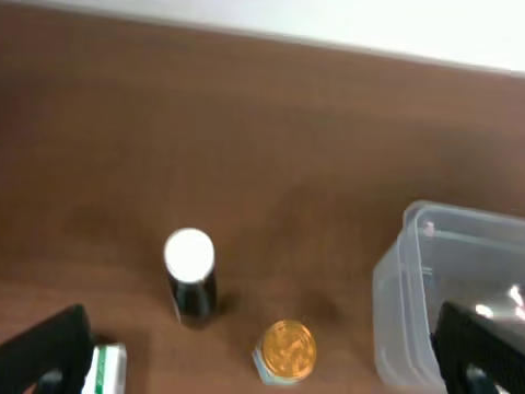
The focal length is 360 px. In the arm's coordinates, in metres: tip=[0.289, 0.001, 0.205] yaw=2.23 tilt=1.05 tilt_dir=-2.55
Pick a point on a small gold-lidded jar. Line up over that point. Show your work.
Small gold-lidded jar: at (288, 350)
Going straight down, the gripper lands: below the image
Gap right in the image ≈ 0.038 m
Gap up in the image ≈ 0.025 m
Image right, in the arm's axes = (cos(yaw), sin(yaw)) = (cos(2.23), sin(2.23)) = (-0.612, 0.790)
Image up, in the arm's axes = (-sin(yaw), cos(yaw)) = (-0.790, -0.612)
Move = gap right × image right + gap up × image up = 0.038 × (-0.612, 0.790) + 0.025 × (-0.790, -0.612) = (-0.043, 0.015) m
Goal = tip + move = (0.289, 0.001) + (-0.043, 0.015) = (0.246, 0.016) m
Distance to move = √((-0.043)² + 0.015²) = 0.046 m
Lined up already (within 0.02 m)? 0.046 ≥ 0.02, so no
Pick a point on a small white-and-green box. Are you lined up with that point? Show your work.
Small white-and-green box: at (104, 370)
Going straight down, the gripper lands: below the image
Gap right in the image ≈ -0.088 m
Gap up in the image ≈ 0.012 m
Image right, in the arm's axes = (cos(yaw), sin(yaw)) = (cos(2.23), sin(2.23)) = (-0.612, 0.790)
Image up, in the arm's axes = (-sin(yaw), cos(yaw)) = (-0.790, -0.612)
Move = gap right × image right + gap up × image up = -0.088 × (-0.612, 0.790) + 0.012 × (-0.790, -0.612) = (0.044, -0.077) m
Goal = tip + move = (0.289, 0.001) + (0.044, -0.077) = (0.333, -0.076) m
Distance to move = √(0.044² + (-0.077)²) = 0.089 m
Lined up (within 0.02 m)? 0.089 ≥ 0.02, so no
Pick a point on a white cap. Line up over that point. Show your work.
White cap: at (189, 277)
Going straight down, the gripper lands: below the image
Gap right in the image ≈ -0.031 m
Gap up in the image ≈ 0.054 m
Image right, in the arm's axes = (cos(yaw), sin(yaw)) = (cos(2.23), sin(2.23)) = (-0.612, 0.790)
Image up, in the arm's axes = (-sin(yaw), cos(yaw)) = (-0.790, -0.612)
Move = gap right × image right + gap up × image up = -0.031 × (-0.612, 0.790) + 0.054 × (-0.790, -0.612) = (-0.024, -0.058) m
Goal = tip + move = (0.289, 0.001) + (-0.024, -0.058) = (0.265, -0.057) m
Distance to move = √((-0.024)² + (-0.058)²) = 0.063 m
Lined up already (within 0.02 m)? 0.063 ≥ 0.02, so no
